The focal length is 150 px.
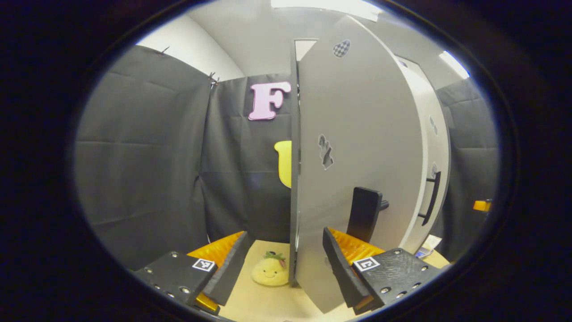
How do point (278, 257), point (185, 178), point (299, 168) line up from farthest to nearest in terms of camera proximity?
point (185, 178) > point (278, 257) > point (299, 168)

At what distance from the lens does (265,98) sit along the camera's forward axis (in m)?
0.860

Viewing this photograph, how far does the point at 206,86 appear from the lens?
84.2 cm

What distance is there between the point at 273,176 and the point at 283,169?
0.250 ft

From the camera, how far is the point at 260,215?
2.730ft

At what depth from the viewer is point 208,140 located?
0.857 metres

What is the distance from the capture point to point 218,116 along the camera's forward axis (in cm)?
86.9

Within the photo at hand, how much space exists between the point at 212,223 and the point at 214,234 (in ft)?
0.337

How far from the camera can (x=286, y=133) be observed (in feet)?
2.725

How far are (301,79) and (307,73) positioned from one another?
0.031m

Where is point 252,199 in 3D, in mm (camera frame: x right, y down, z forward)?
(-206, 260, 834)

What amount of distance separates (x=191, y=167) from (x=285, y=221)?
70.2 centimetres

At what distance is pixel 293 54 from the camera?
312 mm

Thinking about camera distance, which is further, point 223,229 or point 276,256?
point 223,229

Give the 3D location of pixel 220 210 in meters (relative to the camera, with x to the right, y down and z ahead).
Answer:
(-0.430, 0.359, 0.825)

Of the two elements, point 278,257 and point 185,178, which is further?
point 185,178

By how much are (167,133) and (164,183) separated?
313mm

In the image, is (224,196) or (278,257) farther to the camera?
(224,196)

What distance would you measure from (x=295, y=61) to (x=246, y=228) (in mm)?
1030

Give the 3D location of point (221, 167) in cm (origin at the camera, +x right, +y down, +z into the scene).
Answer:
(-40.8, 3.6, 84.1)

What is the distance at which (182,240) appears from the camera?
1.806 feet

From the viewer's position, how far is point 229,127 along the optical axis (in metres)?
0.860

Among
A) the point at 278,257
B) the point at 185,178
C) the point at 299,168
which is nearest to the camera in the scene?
the point at 299,168
